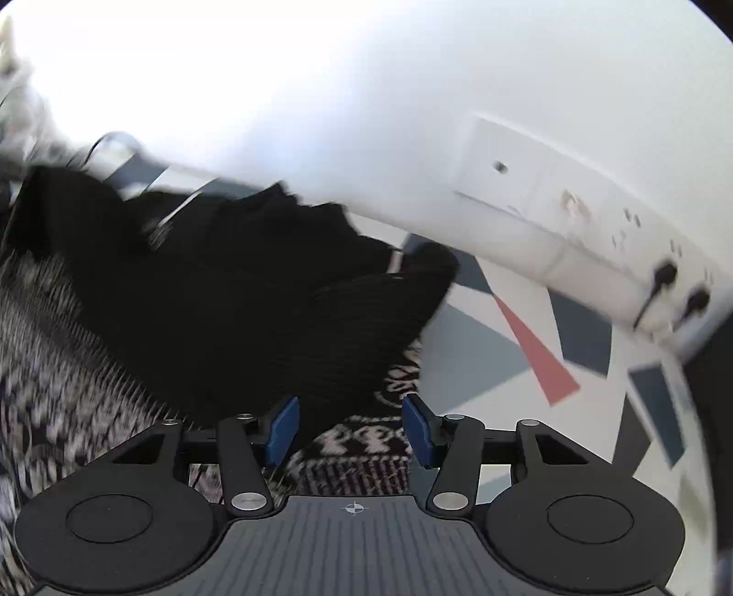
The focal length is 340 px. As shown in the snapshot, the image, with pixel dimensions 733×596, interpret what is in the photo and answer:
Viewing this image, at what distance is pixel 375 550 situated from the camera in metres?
0.045

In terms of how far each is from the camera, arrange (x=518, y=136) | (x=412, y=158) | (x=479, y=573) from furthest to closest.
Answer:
(x=412, y=158) → (x=518, y=136) → (x=479, y=573)

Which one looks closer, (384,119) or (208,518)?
(208,518)

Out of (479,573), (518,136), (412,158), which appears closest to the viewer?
(479,573)

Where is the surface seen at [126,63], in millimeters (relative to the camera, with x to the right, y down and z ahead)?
(-357, -403, 341)

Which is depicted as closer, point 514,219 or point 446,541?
point 446,541

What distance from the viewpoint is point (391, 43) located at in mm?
271

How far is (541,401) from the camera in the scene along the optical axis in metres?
0.246

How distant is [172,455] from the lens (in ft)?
0.222

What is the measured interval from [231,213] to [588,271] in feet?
1.387

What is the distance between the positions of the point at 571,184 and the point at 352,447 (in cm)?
34.3

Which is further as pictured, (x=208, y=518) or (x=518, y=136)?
(x=518, y=136)

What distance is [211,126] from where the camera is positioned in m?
0.387

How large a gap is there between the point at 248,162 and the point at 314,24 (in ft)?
0.663

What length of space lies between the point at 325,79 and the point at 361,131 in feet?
0.249

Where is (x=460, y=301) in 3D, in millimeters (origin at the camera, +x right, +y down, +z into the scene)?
(105, -14, 318)

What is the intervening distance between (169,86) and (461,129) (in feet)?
1.333

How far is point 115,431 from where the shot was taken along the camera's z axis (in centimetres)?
16.4

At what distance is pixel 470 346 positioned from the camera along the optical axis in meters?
0.278

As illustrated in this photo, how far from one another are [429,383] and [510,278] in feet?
0.653

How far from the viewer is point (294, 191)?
414 mm

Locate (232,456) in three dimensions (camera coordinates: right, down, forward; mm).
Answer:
(-27, 32, 71)

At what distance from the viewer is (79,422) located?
0.159 meters
